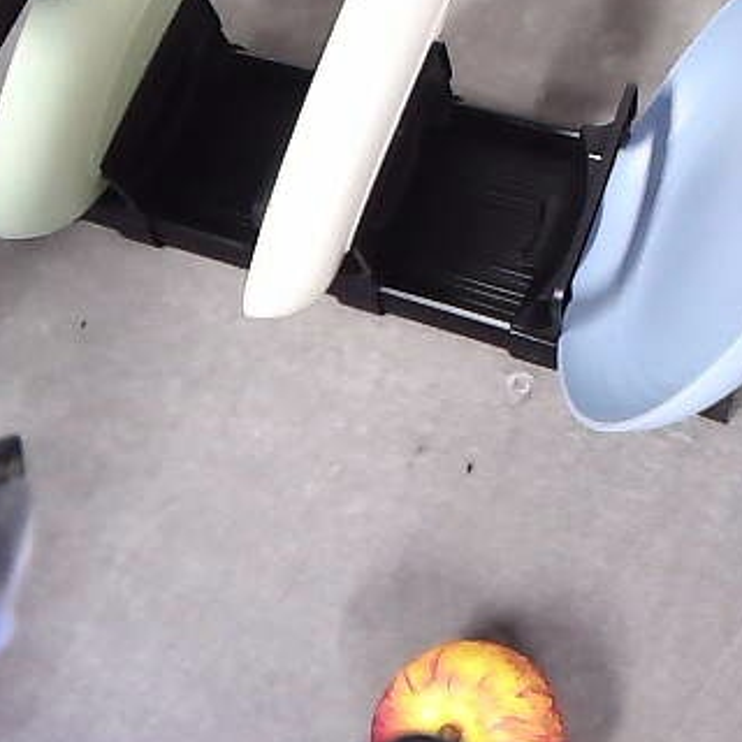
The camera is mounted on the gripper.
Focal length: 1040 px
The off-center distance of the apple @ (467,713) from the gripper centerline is 6 mm to the right.
